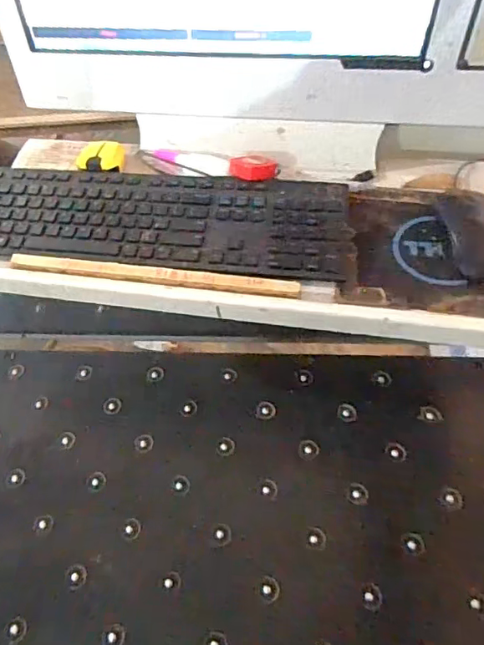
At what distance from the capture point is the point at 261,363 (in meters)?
0.681

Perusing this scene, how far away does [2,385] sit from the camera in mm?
677

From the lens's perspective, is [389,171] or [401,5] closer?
[401,5]

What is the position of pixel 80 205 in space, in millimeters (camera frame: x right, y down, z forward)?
(-188, -136, 571)

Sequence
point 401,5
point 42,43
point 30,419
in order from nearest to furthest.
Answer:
point 401,5
point 42,43
point 30,419

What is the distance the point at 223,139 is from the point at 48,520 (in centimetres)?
49.4

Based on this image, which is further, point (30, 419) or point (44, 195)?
point (30, 419)

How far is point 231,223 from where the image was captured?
552 millimetres

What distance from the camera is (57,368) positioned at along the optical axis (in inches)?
26.97

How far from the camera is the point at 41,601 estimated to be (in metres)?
0.523

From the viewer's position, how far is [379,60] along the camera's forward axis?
54.1 centimetres

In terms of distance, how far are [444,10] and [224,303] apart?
356 mm

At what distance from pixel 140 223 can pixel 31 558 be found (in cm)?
38.2

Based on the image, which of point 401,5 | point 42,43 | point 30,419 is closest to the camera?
point 401,5

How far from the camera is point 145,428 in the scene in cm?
63.6

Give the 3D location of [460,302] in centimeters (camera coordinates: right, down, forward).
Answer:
(21.1, -2.2, 51.6)

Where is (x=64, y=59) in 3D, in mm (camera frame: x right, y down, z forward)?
(-217, -323, 589)

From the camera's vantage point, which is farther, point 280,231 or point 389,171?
point 389,171

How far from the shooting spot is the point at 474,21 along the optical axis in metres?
0.494

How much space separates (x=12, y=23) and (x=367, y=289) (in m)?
0.498

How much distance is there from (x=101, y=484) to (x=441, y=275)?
437mm

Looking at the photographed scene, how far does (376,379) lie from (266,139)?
333mm

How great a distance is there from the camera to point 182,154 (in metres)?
0.616
